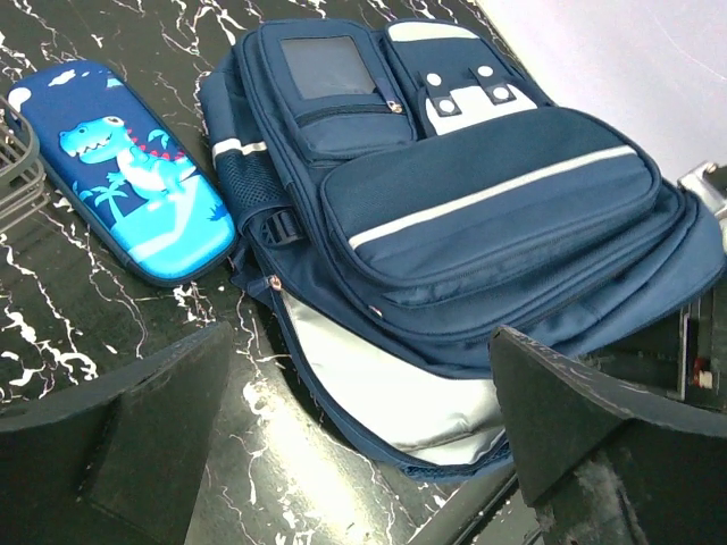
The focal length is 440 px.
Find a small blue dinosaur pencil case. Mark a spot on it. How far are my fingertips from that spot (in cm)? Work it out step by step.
Where the fingertips would meet: pixel (359, 334), depth ≈ 14.9 cm
Small blue dinosaur pencil case: pixel (131, 170), depth ≈ 37.0 cm
Forward = object depth - fingertip depth = 37.0 - 14.9 = 22.1 cm
Right of the fingertips ≈ -19.5 cm
Down from the fingertips ≈ -10.8 cm
Straight-line distance = √(forward² + right² + down²) = √(22.1² + (-19.5)² + (-10.8)²) = 31.4 cm
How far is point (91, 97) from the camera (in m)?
0.38
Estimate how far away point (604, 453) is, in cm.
7.9
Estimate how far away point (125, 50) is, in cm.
44.4
